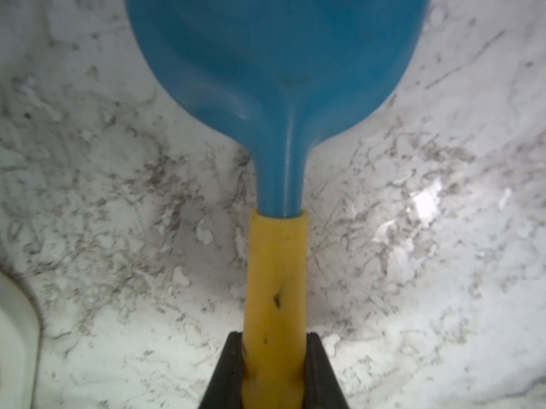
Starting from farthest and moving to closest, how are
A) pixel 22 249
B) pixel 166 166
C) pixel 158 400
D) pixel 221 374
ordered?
pixel 158 400
pixel 22 249
pixel 166 166
pixel 221 374

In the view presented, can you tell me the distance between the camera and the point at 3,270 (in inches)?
4.60

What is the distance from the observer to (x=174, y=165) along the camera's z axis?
8.7 cm

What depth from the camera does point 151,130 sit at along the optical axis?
83mm

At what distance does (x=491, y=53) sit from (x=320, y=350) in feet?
0.29

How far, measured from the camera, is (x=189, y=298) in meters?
0.11

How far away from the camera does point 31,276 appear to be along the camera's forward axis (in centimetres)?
11.5

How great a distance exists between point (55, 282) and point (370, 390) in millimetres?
158

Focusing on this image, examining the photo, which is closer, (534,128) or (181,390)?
(534,128)

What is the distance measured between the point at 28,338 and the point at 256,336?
0.15 metres

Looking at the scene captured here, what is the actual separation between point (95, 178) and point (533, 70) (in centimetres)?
14.2

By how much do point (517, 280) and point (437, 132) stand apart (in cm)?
5.7

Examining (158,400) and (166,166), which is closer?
(166,166)

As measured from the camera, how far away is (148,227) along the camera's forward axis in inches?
3.82

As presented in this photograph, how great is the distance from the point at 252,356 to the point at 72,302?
107mm

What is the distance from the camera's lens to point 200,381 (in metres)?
0.12

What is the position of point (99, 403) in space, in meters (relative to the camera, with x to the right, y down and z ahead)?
(-0.108, 0.115, 0.144)

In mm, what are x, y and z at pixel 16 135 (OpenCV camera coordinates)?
(-100, -25, 91)

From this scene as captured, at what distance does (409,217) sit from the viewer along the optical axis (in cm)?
8.1

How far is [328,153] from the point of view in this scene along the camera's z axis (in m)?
0.08

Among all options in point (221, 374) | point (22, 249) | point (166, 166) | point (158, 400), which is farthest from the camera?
point (158, 400)

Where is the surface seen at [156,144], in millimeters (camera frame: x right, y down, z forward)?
(-42, -20, 85)

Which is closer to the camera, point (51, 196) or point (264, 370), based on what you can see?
point (264, 370)
